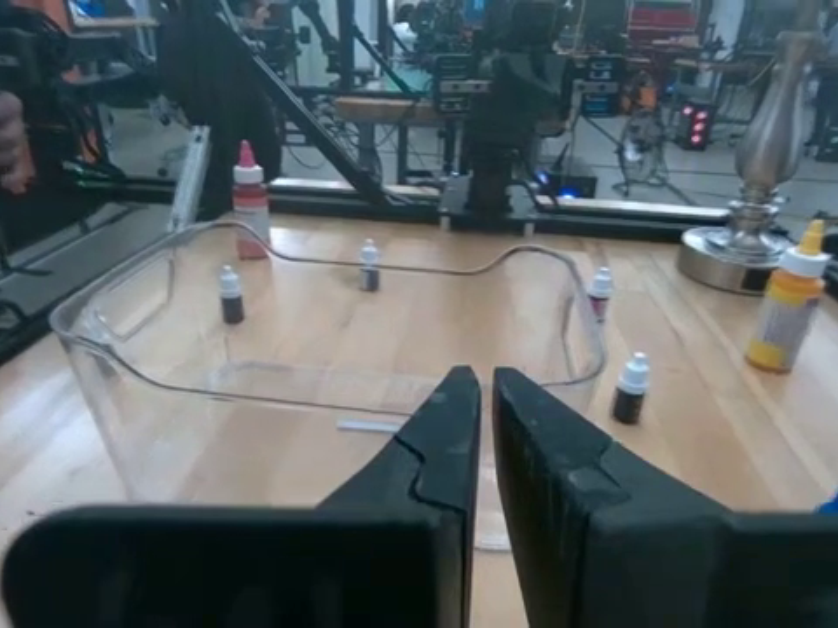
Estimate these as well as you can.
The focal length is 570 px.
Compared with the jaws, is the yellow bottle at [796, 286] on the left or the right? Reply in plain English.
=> To reach the yellow bottle at [796, 286], the hand has to go right.
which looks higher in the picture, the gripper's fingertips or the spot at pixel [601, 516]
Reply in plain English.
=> In the picture, the gripper's fingertips appear higher than the spot at pixel [601, 516].
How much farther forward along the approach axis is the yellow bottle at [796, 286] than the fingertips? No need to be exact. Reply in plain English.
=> Along the gripper's pointing direction, the yellow bottle at [796, 286] lies ahead of the fingertips by 30 centimetres.
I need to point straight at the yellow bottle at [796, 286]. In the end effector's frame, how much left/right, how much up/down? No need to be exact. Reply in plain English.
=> The sideways and vertical offset from the gripper's axis to the yellow bottle at [796, 286] is 26 centimetres to the right and 7 centimetres down.
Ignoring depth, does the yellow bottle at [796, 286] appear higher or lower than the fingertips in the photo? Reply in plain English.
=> The yellow bottle at [796, 286] is higher in the photo.
